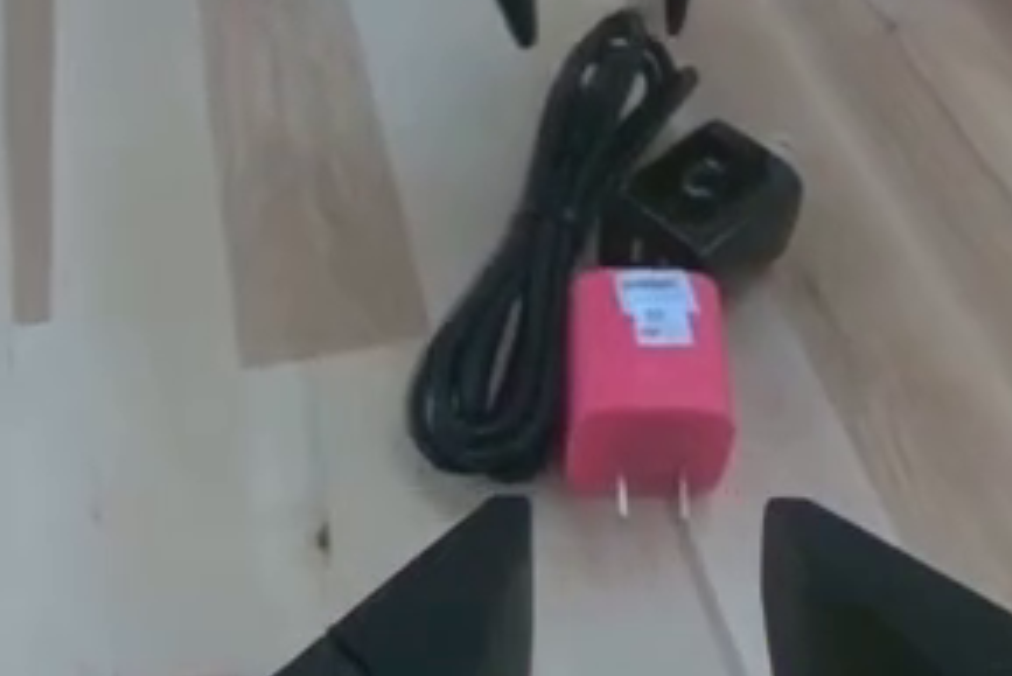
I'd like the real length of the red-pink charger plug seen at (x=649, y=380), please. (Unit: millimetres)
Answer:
about 49 mm
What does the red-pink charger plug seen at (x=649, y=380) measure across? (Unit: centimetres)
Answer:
about 3 cm
